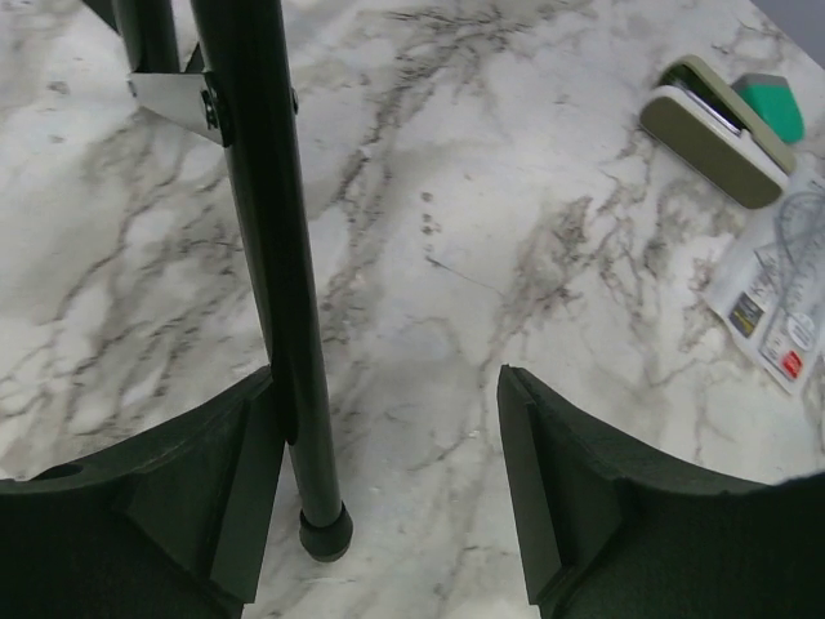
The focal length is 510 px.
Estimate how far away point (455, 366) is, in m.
0.23
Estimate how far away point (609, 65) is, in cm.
33.3
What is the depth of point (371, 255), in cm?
23.5
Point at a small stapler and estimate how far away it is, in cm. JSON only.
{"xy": [694, 112], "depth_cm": 30.1}
